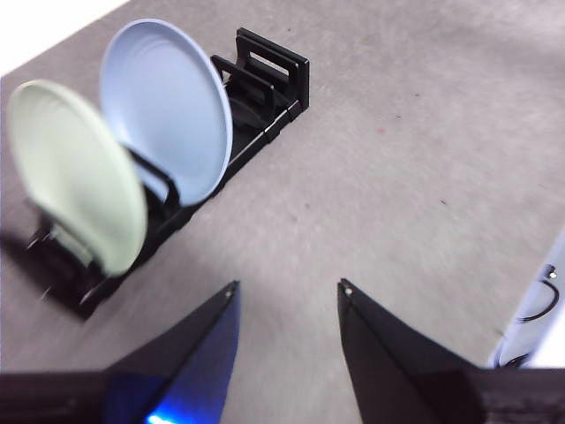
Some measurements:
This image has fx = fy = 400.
Query: Which side would I find the rack near (265, 85) on relative to my fingers, left or right?
Result: Left.
Query: How much left-right adjustment before the fingers are lined up with the green plate near (75, 172)? A rough figure will do.
Result: Left by 9 in.
Query: In this picture, how far from the camera is the green plate near (75, 172)? A rough figure will do.
Result: 16 in.
Query: Tell me the up/down offset of the rack near (265, 85) relative to the end effector's line of sight in the wrist image. A rough figure will do.
Result: Up by 2 in.
Query: How much reach is still needed along the approach axis to get level with the rack near (265, 85)? A rough figure will do.
Result: 16 in.
